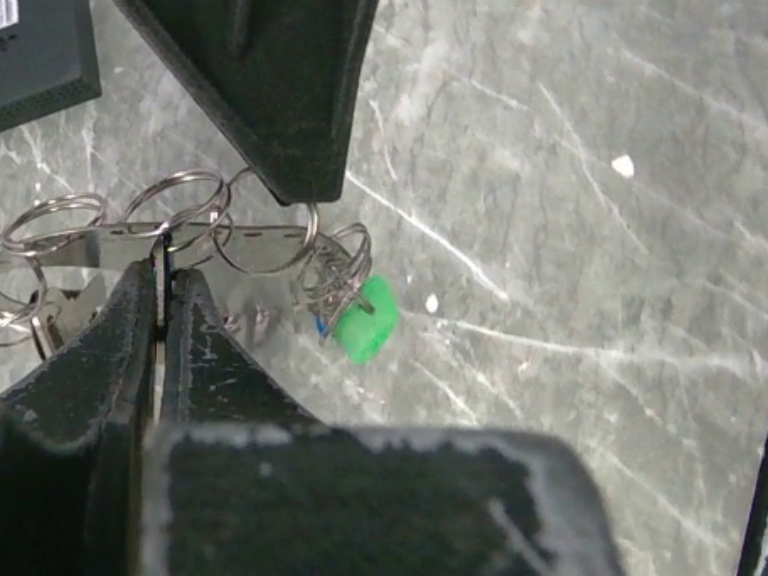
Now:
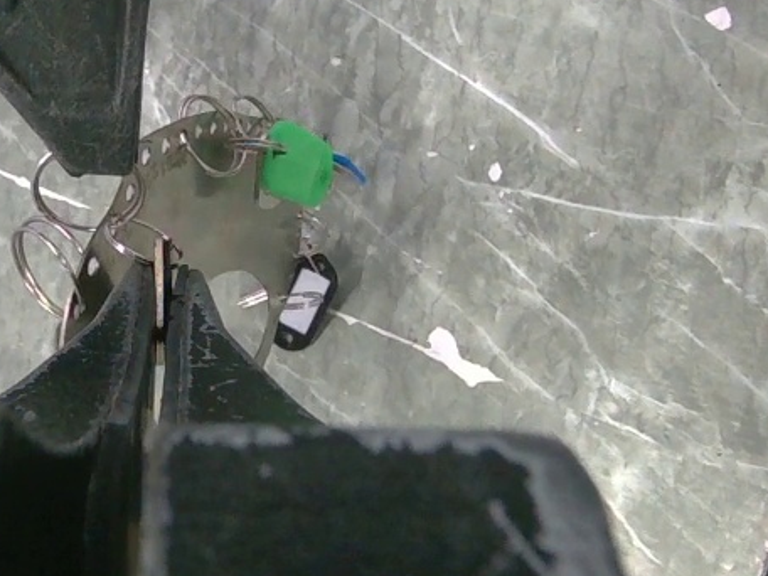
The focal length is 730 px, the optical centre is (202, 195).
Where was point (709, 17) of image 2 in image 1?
[615, 164]
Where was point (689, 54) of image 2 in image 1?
[601, 197]
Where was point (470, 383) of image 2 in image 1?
hidden
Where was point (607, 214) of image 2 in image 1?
[536, 346]
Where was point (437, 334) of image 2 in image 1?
hidden
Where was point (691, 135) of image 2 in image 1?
[607, 272]
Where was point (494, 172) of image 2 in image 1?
[431, 303]
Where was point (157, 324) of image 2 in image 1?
on the gripper
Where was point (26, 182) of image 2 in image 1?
out of view
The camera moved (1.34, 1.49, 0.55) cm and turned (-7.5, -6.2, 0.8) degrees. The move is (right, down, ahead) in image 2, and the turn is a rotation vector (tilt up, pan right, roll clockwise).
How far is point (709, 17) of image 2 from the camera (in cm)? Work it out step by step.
In image 1: (615, 164)
Lens distortion: too large to triangulate
Depth by eye ≈ 29.8 cm
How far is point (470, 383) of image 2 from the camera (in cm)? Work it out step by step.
In image 1: hidden, so can't triangulate
Depth by eye ≈ 30.8 cm
